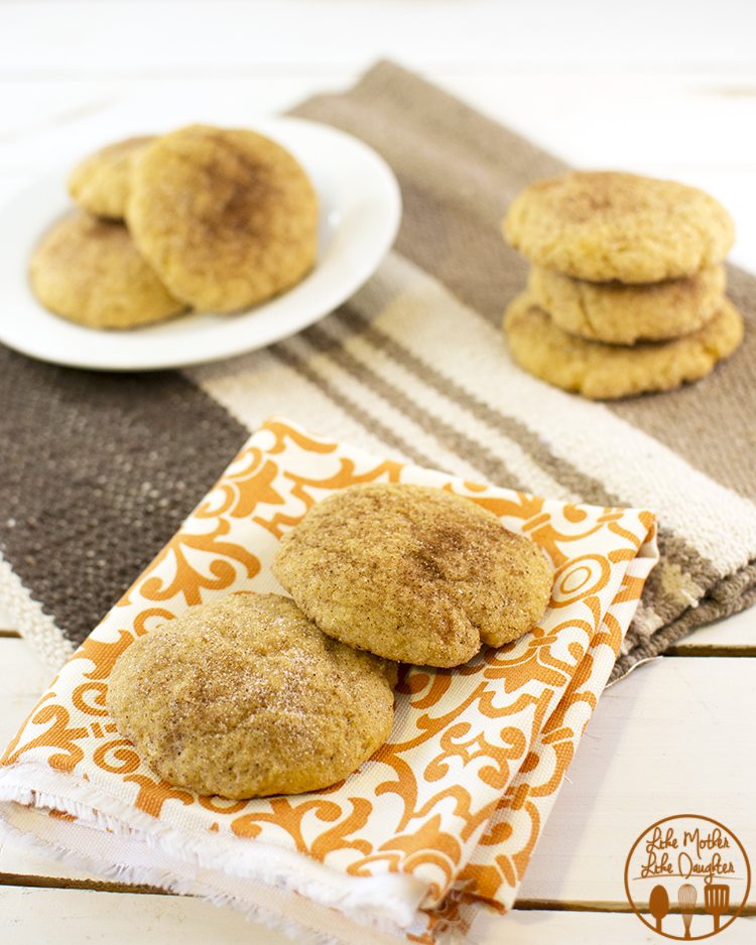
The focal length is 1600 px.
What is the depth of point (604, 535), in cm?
46.7
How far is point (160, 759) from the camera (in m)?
0.404
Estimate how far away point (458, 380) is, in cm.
58.8
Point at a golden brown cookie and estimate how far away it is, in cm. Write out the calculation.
Location: (251, 700)
Opposite edges: (108, 688), (392, 712)
Size in the image = √((392 - 108)² + (712 - 688)²) = 285 px
Actual size ≈ 7.3 cm
Distance from the camera = focal length × actual size / size in the image = 1600 × 7.3 / 285 = 41.0 cm
